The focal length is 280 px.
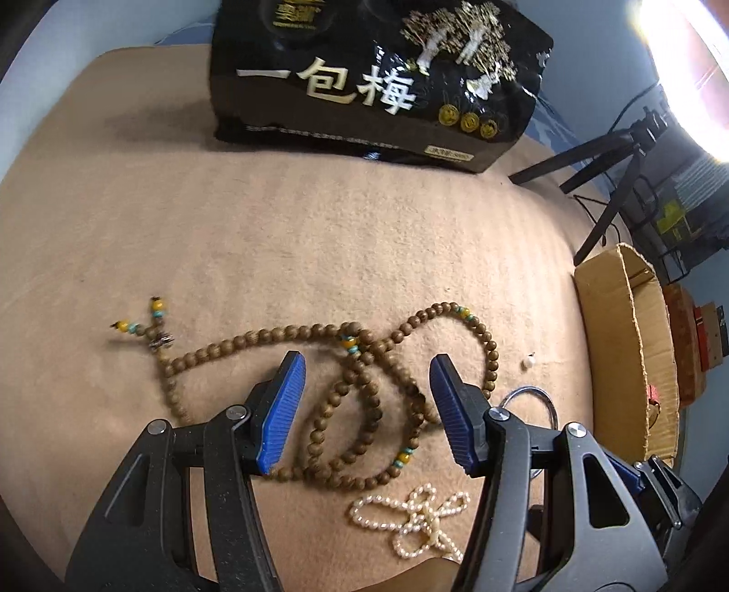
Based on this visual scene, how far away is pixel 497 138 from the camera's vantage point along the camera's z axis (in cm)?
19.0

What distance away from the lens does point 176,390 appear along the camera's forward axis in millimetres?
104

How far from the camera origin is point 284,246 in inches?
5.91

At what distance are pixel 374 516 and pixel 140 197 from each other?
23.0cm

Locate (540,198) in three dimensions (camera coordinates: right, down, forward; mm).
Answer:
(206, -105, 272)

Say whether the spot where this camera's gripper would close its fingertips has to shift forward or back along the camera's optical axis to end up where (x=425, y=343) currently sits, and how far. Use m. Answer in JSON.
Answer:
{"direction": "forward", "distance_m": 0.024}

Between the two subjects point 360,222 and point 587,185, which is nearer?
point 360,222

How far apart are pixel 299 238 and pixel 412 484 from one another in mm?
149

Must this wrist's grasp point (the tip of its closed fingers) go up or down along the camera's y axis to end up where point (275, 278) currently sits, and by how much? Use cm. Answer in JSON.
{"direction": "up", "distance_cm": 3.9}

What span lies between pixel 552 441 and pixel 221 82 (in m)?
0.228

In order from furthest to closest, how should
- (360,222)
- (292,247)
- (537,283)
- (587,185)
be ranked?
(587,185)
(537,283)
(360,222)
(292,247)

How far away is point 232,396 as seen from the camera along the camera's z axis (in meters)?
0.113

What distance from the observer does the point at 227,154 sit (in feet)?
0.531

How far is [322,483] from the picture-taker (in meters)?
0.109

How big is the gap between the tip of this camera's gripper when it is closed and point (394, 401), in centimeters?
2.9

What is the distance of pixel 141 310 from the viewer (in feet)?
0.364

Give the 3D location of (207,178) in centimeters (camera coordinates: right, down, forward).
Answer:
(-10.1, -7.0, 15.0)

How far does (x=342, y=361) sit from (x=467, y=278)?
10.2cm

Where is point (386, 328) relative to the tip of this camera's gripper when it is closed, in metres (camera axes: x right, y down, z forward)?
(0.012, -0.013, 0.020)

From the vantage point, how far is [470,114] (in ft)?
0.556

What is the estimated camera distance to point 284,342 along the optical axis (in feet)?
0.431

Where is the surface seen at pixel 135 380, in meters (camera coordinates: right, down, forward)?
(-0.113, 0.046, 0.098)

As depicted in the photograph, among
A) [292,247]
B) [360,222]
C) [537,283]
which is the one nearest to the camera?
[292,247]

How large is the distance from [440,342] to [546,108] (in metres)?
0.880

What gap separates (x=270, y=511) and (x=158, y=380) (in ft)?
0.270

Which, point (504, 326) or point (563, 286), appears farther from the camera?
point (563, 286)

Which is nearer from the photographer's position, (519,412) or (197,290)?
(197,290)
